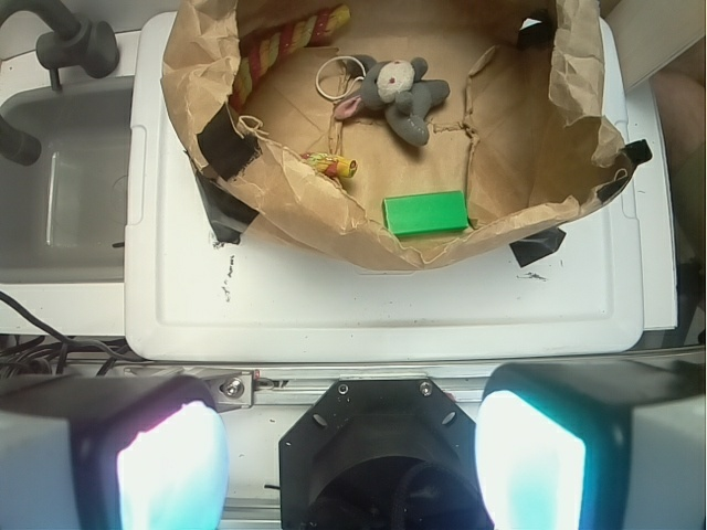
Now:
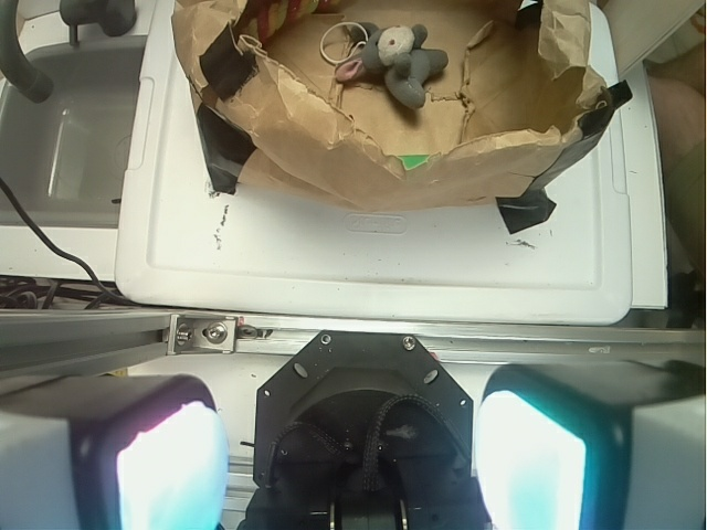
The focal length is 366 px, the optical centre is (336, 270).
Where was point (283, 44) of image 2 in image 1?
[276, 81]
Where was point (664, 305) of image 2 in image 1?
[674, 325]
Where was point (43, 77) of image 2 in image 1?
[29, 140]
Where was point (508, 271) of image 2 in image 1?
[520, 305]
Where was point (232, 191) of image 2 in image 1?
[237, 241]
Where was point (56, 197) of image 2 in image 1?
[55, 244]
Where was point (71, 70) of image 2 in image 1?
[57, 115]
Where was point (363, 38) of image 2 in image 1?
[361, 72]
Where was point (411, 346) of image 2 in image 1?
[428, 391]
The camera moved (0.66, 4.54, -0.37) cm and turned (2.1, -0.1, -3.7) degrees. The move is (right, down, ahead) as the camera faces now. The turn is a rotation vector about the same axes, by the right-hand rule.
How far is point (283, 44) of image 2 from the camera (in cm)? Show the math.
In image 1: (276, 81)
Lens distortion: too large to triangulate
Depth by eye ≈ 29.6 cm
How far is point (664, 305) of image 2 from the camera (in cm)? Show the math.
In image 1: (674, 325)
Lens distortion: too large to triangulate
Depth by eye ≈ 27.5 cm
